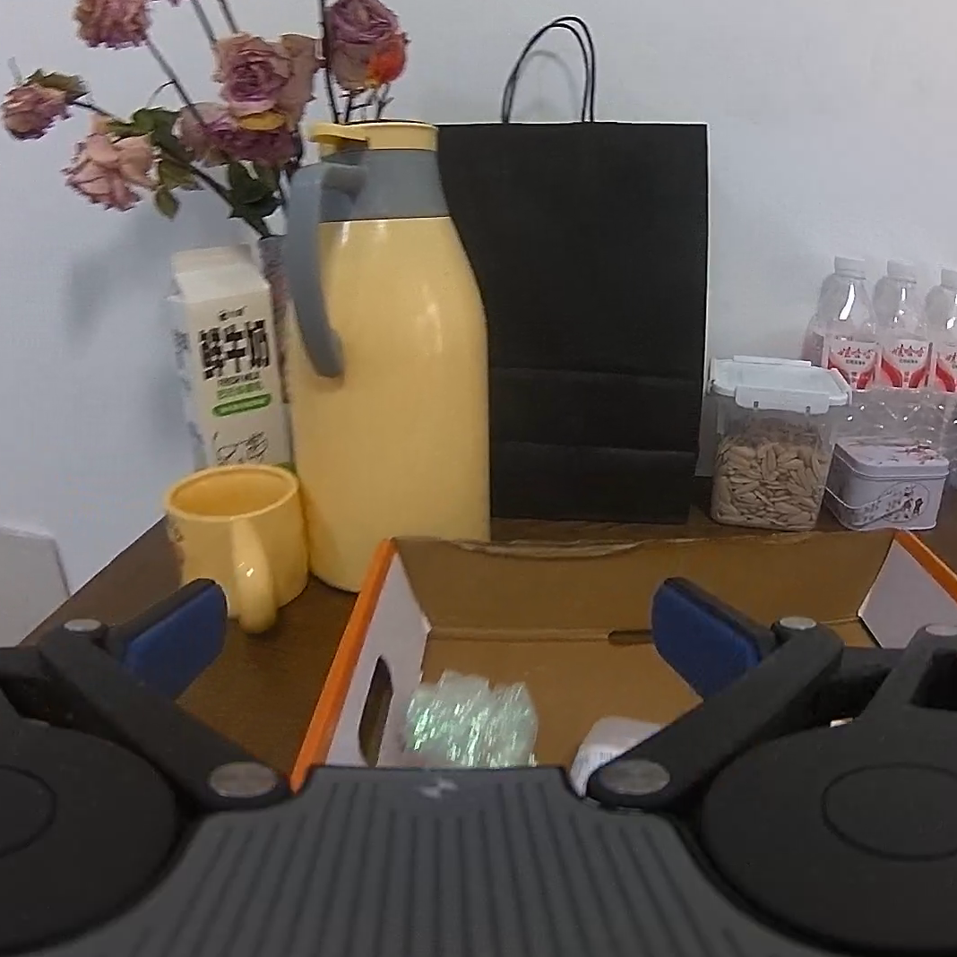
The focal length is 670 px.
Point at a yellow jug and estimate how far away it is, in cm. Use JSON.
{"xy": [388, 315], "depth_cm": 40.1}
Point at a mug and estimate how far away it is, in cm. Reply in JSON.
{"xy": [233, 522], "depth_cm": 39.7}
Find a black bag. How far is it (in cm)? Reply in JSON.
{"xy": [581, 227], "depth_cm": 50.0}
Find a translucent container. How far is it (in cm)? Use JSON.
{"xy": [781, 409], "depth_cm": 47.0}
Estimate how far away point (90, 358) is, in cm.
74.6
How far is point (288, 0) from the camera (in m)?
0.575
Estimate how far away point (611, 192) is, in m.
0.484
